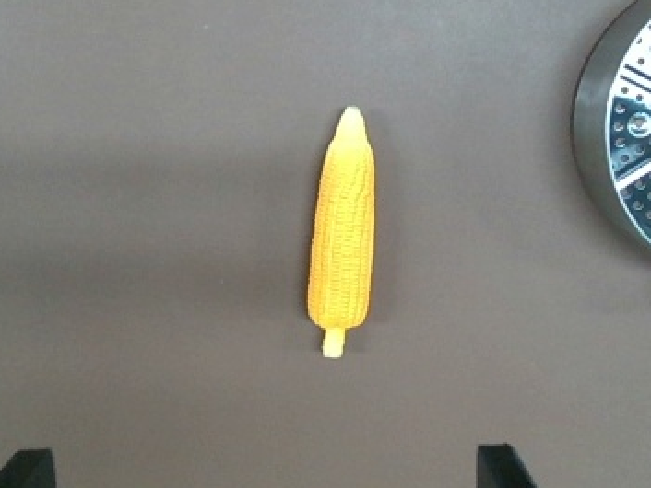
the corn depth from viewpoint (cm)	56.7
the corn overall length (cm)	20.9
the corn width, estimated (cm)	4.7
